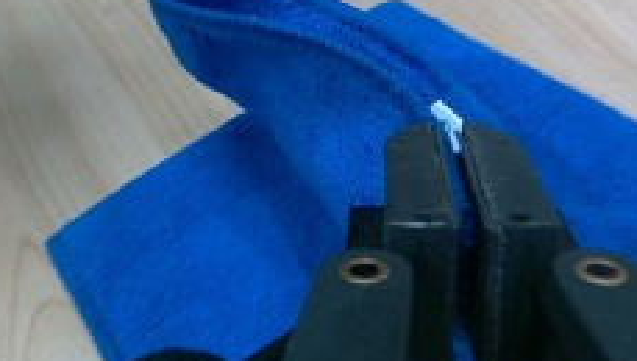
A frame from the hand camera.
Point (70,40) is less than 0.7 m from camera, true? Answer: yes
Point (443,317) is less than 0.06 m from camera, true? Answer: no
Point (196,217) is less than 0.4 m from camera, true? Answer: yes
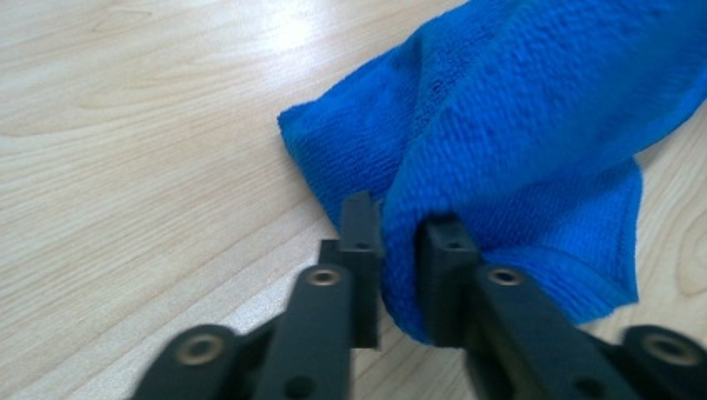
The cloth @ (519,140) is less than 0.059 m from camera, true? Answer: no
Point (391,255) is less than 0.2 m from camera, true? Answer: yes
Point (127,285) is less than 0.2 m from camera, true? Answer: yes
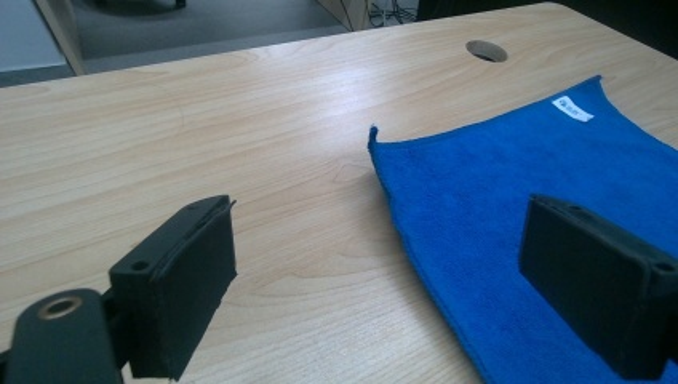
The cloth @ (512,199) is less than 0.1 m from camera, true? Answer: no
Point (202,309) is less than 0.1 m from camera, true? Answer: yes
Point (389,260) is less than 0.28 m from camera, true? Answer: yes
